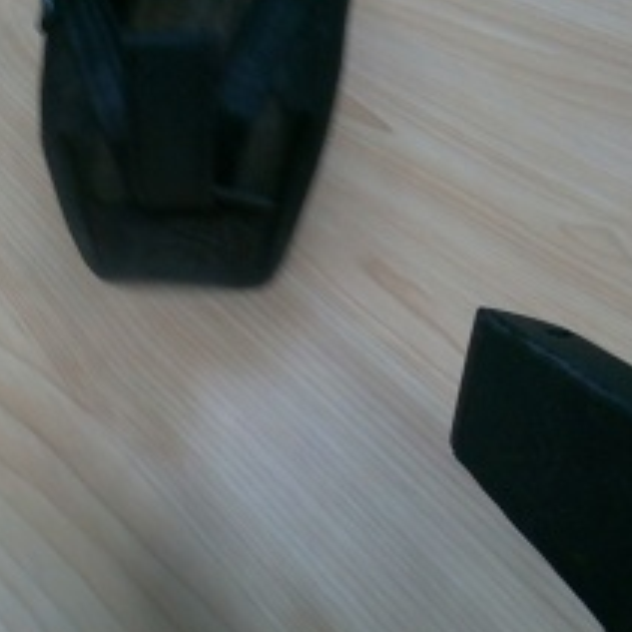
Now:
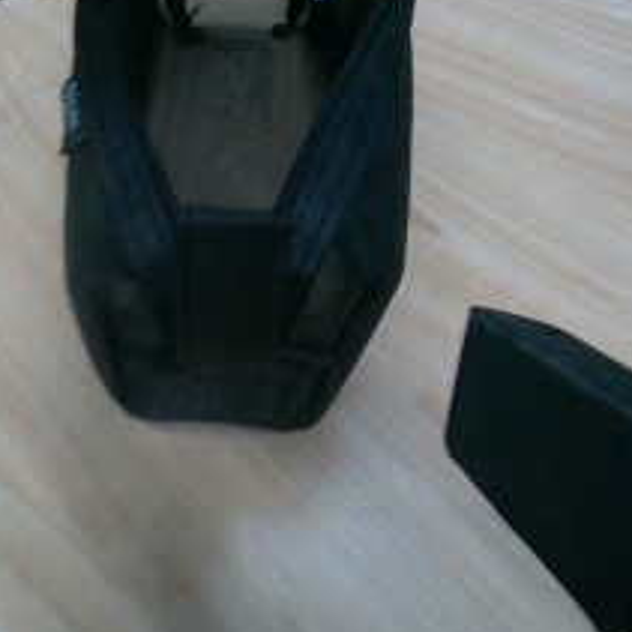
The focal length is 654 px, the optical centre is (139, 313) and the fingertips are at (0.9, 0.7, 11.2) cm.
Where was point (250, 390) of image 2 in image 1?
[205, 246]
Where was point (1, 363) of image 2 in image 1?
out of view
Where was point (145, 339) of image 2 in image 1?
[109, 191]
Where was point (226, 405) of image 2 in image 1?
[184, 262]
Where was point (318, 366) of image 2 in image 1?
[265, 217]
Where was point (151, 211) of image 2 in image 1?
[111, 65]
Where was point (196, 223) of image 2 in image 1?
[139, 45]
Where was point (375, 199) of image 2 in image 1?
[309, 47]
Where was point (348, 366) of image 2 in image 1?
[293, 216]
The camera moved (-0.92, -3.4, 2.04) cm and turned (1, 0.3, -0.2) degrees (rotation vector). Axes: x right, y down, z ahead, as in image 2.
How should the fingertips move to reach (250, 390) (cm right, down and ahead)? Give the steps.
Same point in image 1: (205, 246)
Lens distortion: small
With the camera's turn undone = (205, 246) rotated by (-1, -0.3, 0.2) degrees = (202, 258)
Disparity in y = 258 - 390 = -132 px
Pixels from centre = 258 - 313 = -55 px
Depth = (focal length * move down - pixels from centre * move ahead) / disparity = (654 * (-3.4) - (-55) * 2.04) / (-132) = (-2223.6 - (-112.2)) / (-132) = -2111.4 / (-132) = 16.0 cm
Right of the camera = (x - centre x) * depth / focal length = (250 - 139) * 16.0 / 654 = 2.7 cm
Down from the camera = (y - centre y) * depth / focal length = (390 - 313) * 16.0 / 654 = 1.9 cm
Offset = (right, down, depth) - fingertips = (2.7, 1.9, 16.0) - (0.9, 0.7, 11.2) = (1.8, 1.2, 4.8) cm
Between the fingers? no
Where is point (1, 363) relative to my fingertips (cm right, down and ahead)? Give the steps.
Same point in image 1: out of view, so can't triangulate
Depth ~ 18.9 cm
Right of the camera = (x - centre x) * depth / focal length = (1 - 139) * 18.9 / 654 = -4.0 cm
Down from the camera = (y - centre y) * depth / focal length = (363 - 313) * 18.9 / 654 = 1.4 cm
Offset = (right, down, depth) - fingertips = (-4.0, 1.4, 18.9) - (0.9, 0.7, 11.2) = (-4.9, 0.7, 7.7) cm
Between the fingers? no
